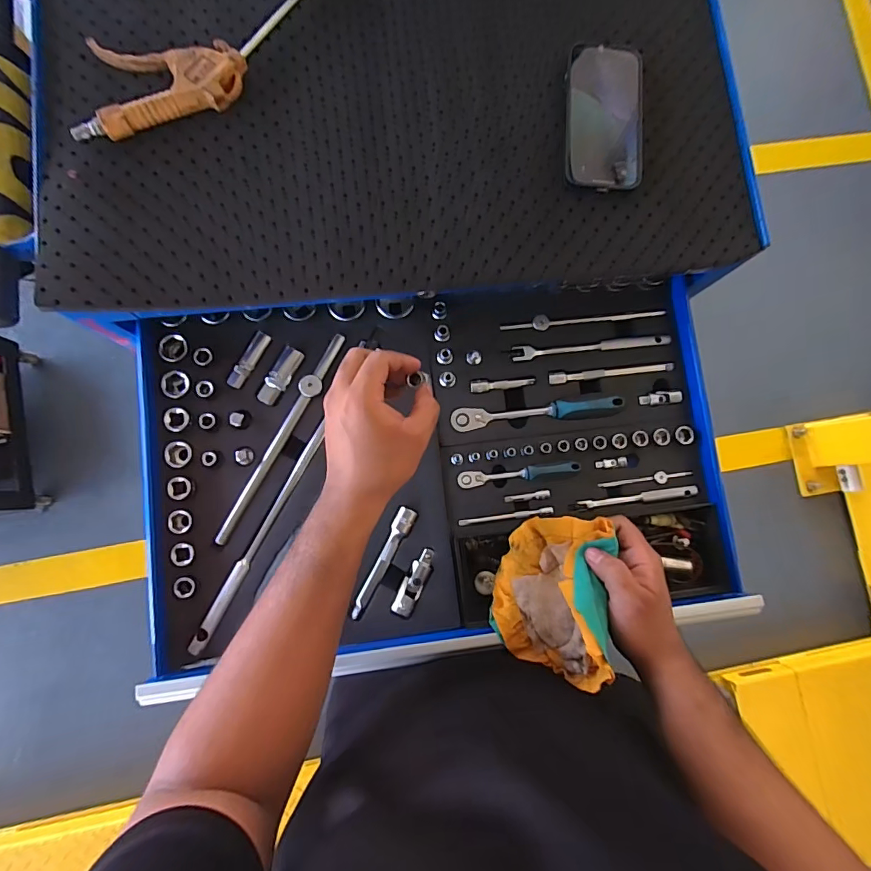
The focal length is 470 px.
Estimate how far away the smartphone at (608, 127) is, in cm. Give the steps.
Edge pixels: (602, 45), (602, 191)
Real size parallel to the image plane ≈ 14.3 cm
Size in the image = 191 - 45 = 146 px
Depth = focal length * real size / size in the image = 470 * 14.3 / 146 = 46.0 cm
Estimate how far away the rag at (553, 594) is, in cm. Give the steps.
Edge pixels: (574, 517), (575, 687)
Real size parallel to the image plane ≈ 15.8 cm
Size in the image = sqrt((575 - 574)^2 + (687 - 517)^2) = 170 px
Depth = focal length * real size / size in the image = 470 * 15.8 / 170 = 43.7 cm
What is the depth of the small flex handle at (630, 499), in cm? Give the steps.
Edge pixels: (578, 507), (698, 490)
Real size parallel to the image plane ≈ 13.0 cm
Size in the image = sqrt((698 - 578)^2 + (507 - 490)^2) = 121 px
Depth = focal length * real size / size in the image = 470 * 13.0 / 121 = 50.5 cm
